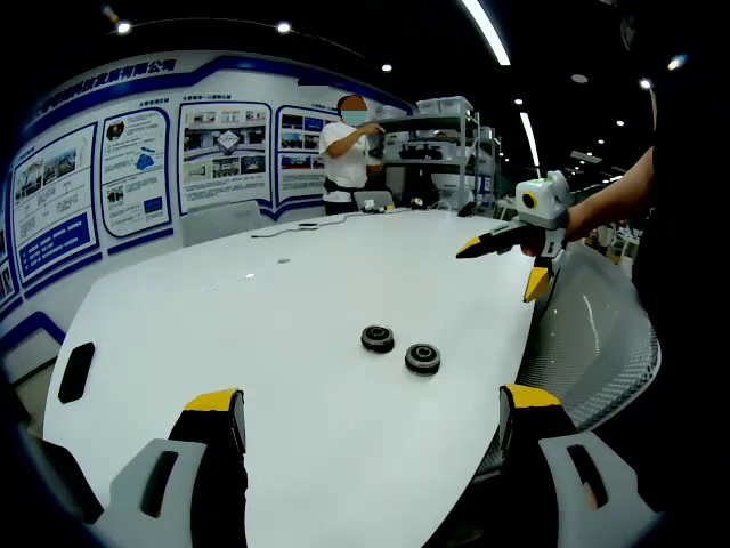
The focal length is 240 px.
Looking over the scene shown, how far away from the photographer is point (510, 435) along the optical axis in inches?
2.54

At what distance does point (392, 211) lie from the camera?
159.9 cm

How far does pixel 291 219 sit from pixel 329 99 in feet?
5.07

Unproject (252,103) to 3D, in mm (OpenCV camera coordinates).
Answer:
(-1134, -1713, 1678)

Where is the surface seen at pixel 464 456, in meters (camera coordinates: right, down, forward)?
(0.086, 0.159, 0.163)

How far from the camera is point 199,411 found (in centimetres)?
6.9

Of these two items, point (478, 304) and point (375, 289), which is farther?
point (375, 289)

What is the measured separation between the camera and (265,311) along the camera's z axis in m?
0.40

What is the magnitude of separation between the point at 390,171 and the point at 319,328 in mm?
3111

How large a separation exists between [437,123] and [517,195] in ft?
8.82

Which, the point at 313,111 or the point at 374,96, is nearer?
the point at 313,111

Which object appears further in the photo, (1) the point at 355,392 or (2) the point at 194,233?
(2) the point at 194,233

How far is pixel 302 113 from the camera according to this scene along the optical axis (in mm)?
2118

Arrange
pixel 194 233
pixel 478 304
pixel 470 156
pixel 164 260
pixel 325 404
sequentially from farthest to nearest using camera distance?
pixel 470 156, pixel 194 233, pixel 164 260, pixel 478 304, pixel 325 404

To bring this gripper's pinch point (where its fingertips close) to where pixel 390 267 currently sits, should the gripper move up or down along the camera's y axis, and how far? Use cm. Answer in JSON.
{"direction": "up", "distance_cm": 8.8}

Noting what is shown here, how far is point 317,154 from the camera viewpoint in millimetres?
2454

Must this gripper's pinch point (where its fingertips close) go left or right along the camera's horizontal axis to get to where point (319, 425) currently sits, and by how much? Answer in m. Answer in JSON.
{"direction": "left", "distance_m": 0.052}

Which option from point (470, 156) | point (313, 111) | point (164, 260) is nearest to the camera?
point (164, 260)

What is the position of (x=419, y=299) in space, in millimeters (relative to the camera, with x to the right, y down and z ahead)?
(93, 37, 446)

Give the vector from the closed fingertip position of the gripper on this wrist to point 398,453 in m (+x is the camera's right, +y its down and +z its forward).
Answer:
(0.023, 0.096, 0.058)

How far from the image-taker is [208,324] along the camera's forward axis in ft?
1.14

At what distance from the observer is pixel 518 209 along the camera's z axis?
305 mm

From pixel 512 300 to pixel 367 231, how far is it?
26.69 inches

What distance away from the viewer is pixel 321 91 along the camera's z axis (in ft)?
7.04

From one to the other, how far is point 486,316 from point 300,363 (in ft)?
1.02

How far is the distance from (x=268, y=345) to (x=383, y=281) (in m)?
0.29

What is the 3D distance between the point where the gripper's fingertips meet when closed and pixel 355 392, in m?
0.15
